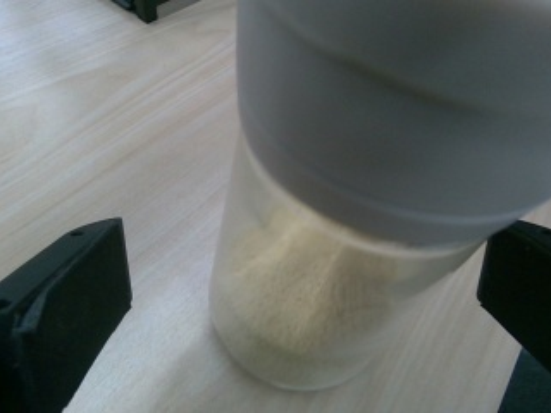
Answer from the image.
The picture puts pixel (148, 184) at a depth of 18.3 cm.
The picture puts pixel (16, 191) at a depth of 17.0 cm.
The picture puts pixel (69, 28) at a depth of 25.0 cm.
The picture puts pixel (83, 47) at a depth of 23.9 cm.
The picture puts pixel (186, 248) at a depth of 16.6 cm.
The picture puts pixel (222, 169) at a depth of 19.5 cm.
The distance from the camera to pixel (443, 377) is 14.8 cm.
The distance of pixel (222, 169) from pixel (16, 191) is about 9.7 cm.
